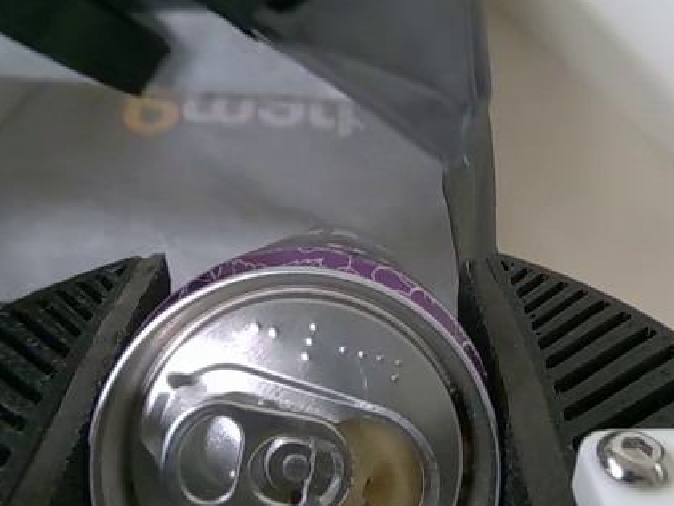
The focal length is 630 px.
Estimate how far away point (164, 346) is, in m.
0.087
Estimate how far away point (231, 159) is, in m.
0.407
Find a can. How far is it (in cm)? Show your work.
Pixel: (293, 441)
Edges: (92, 423), (493, 423)
Size in the image = 493 - 92 = 401 px
Real size ~ 5.3 cm
Depth = focal length * real size / size in the image = 630 * 5.3 / 401 = 8.3 cm
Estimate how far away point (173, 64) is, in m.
0.246
